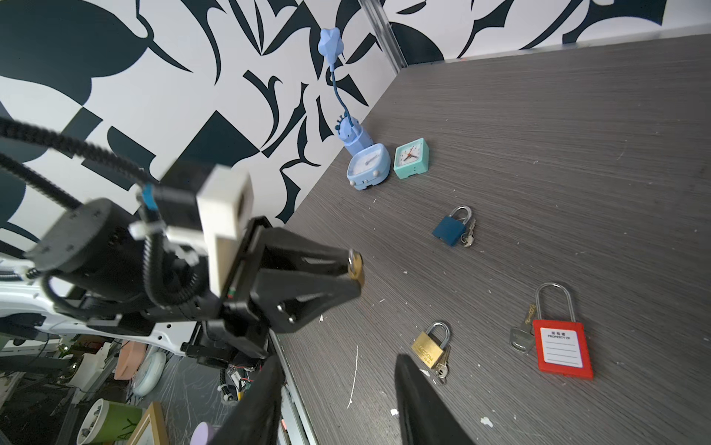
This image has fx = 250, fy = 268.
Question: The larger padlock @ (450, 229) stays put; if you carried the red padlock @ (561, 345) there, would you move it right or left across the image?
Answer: Left.

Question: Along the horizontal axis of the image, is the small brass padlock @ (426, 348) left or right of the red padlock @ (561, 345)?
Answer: Left.

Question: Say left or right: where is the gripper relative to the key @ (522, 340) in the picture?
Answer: Left.

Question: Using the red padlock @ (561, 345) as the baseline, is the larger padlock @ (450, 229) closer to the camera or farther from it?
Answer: Farther.

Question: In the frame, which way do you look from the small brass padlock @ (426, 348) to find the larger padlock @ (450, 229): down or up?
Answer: Up.

